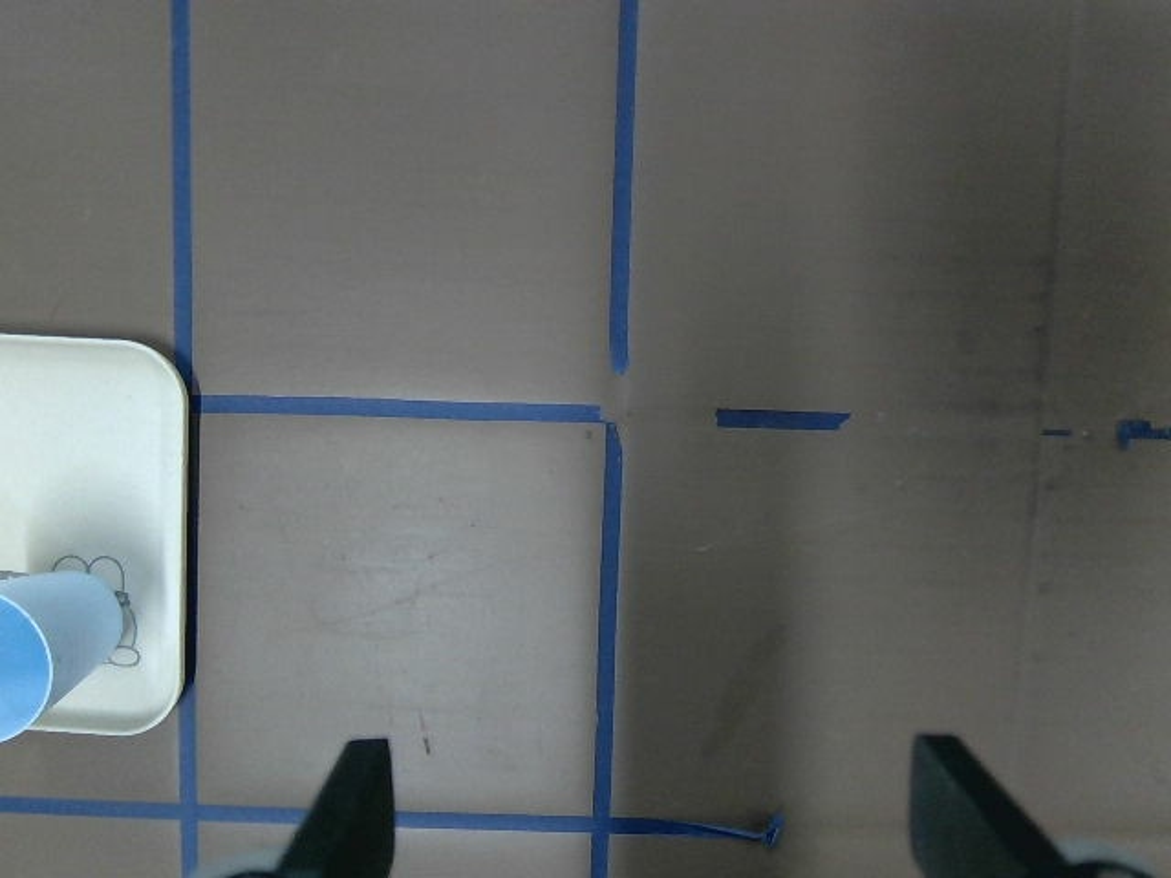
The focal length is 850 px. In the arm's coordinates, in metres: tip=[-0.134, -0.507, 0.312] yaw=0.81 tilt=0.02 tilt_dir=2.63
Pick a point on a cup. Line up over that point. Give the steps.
Cup: at (59, 617)
Where the gripper would land: (615, 496)
Error right in the picture: about -0.277 m
Error up in the picture: about -0.047 m
Picture right, in the arm's axes = (cos(yaw), sin(yaw)) = (cos(0.81), sin(0.81)) = (0.689, 0.724)
Picture up, in the arm's axes = (-sin(yaw), cos(yaw)) = (-0.724, 0.689)
Move = error right * picture right + error up * picture up = -0.277 * (0.689, 0.724) + (-0.047) * (-0.724, 0.689) = (-0.157, -0.233) m
Target = tip + move = (-0.134, -0.507) + (-0.157, -0.233) = (-0.291, -0.740) m
Length of the move = sqrt((-0.157)^2 + (-0.233)^2) = 0.281 m
Lined up before moving (within 0.02 m)? 0.281 >= 0.02, so no
